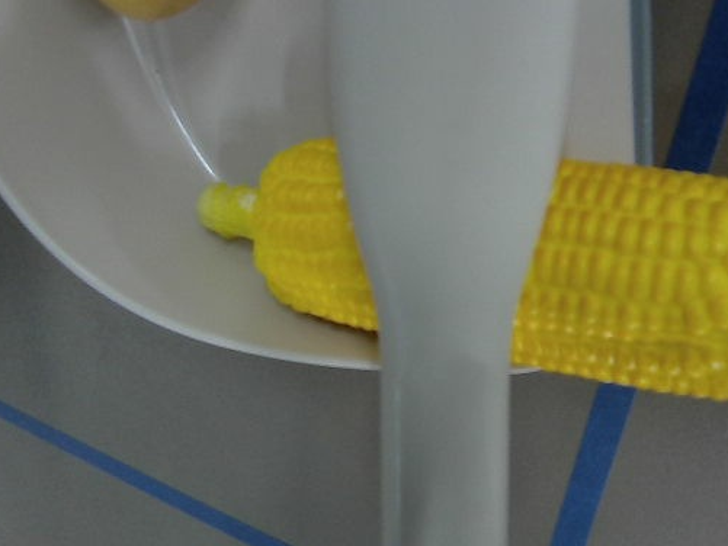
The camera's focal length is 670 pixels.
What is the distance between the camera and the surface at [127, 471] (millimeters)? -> About 308mm
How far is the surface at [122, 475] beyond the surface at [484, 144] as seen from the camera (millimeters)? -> About 180mm
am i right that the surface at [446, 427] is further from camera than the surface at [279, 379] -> No
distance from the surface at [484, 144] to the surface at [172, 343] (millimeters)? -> About 179mm
